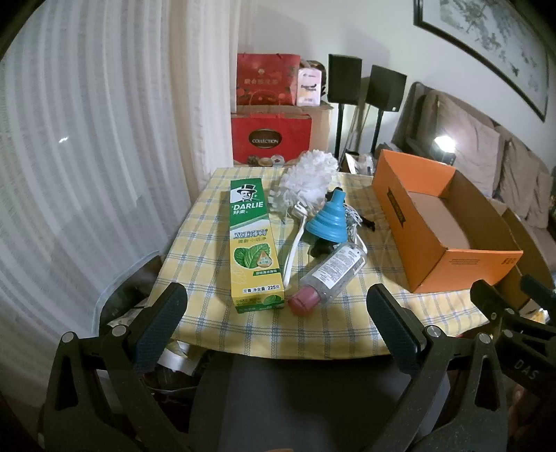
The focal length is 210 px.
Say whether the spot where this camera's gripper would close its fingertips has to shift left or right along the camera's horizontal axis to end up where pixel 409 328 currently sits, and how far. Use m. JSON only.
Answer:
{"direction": "right", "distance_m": 0.050}

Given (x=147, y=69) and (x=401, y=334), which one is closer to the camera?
(x=401, y=334)

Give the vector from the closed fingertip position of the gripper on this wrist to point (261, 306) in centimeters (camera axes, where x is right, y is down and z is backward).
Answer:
(-1.6, 5.4, -9.0)

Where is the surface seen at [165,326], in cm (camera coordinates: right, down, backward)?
(-4.6, 4.3, -7.4)

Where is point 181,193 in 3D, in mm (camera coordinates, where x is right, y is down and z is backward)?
(-251, -81, -529)

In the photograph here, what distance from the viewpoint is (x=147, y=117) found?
34.3 centimetres

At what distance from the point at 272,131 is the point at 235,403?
75.2 cm

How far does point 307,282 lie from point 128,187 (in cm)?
42.4

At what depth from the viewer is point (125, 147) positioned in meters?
0.342

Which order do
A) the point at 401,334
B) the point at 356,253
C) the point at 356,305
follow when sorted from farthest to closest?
the point at 356,253 > the point at 356,305 > the point at 401,334

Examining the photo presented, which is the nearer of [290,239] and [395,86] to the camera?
[290,239]

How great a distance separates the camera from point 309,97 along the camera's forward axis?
770 millimetres

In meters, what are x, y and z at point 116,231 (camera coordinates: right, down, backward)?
(-0.375, 0.017, -0.403)

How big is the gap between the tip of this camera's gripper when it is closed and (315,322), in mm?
122

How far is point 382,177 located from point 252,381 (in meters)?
0.395

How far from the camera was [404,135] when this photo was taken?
949 mm

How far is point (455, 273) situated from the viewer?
0.683 feet

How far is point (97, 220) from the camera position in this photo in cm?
34.3

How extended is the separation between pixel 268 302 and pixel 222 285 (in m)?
0.067

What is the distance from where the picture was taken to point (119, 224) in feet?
1.330

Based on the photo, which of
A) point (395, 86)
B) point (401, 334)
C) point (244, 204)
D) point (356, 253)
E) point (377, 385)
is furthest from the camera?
point (395, 86)

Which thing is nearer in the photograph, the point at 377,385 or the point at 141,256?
the point at 377,385

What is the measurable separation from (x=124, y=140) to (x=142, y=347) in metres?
0.436

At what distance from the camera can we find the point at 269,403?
0.509 ft

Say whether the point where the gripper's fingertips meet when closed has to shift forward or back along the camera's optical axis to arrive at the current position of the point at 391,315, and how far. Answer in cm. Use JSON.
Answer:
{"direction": "back", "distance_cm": 5.7}

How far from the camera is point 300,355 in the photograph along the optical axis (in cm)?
18.7

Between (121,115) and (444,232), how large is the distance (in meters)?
0.684
